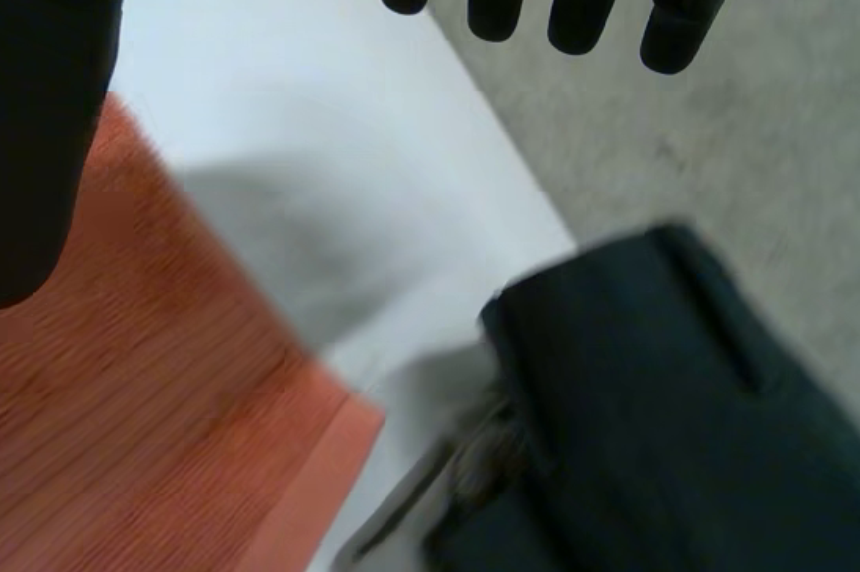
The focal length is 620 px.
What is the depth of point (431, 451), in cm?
25.6
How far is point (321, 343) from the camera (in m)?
0.24
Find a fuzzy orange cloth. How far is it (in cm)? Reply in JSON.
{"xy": [124, 459], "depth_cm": 15.9}
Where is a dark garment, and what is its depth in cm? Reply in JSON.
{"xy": [711, 494], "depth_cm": 15.6}
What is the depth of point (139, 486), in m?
0.16
